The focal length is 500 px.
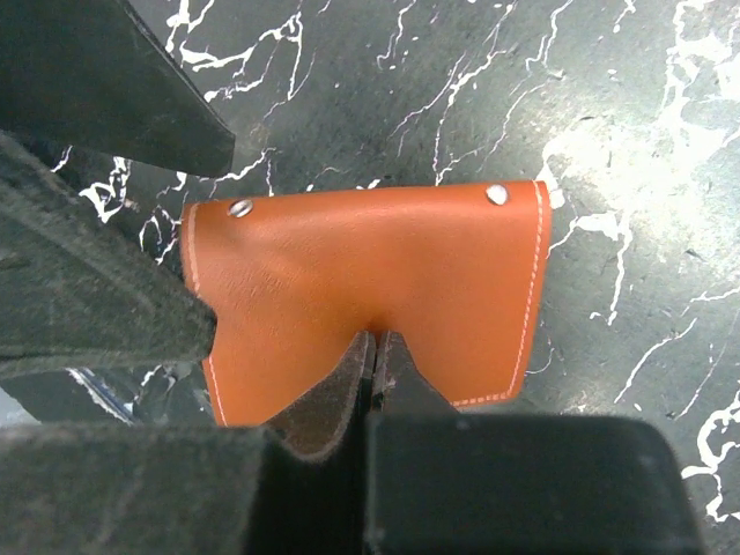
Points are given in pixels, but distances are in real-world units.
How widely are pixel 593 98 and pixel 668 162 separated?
0.143ft

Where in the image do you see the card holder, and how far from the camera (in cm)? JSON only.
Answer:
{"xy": [364, 272], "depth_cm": 14.4}

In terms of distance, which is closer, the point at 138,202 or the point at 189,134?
the point at 189,134

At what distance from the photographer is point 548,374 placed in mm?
242

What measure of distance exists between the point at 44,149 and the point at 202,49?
0.400 feet

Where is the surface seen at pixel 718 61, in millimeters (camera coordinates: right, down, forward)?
(147, -91, 201)

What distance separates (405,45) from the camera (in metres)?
0.24

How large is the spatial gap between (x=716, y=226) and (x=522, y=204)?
12.8cm

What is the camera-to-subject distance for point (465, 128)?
237 millimetres

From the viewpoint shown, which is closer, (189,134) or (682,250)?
(189,134)

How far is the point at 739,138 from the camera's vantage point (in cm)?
20.2

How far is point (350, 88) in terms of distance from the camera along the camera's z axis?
25.1cm

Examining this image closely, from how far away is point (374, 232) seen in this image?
14.0cm

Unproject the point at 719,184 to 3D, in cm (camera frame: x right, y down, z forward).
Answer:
(15.3, -4.1, 20.7)

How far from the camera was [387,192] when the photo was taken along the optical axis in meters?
0.14

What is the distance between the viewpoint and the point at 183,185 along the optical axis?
11.33 inches

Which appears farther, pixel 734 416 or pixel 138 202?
pixel 138 202

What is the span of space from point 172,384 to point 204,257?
0.20 metres
